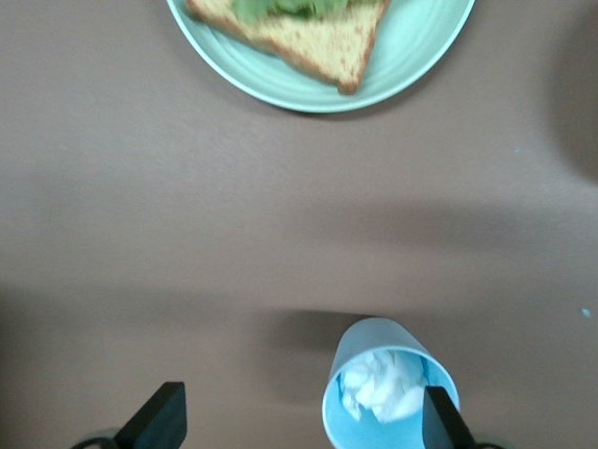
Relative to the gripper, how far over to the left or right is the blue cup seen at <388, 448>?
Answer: Probably 46 mm right.
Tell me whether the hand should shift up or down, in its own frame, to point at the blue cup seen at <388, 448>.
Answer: Go down.
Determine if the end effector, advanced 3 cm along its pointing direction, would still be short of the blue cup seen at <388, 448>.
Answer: Yes
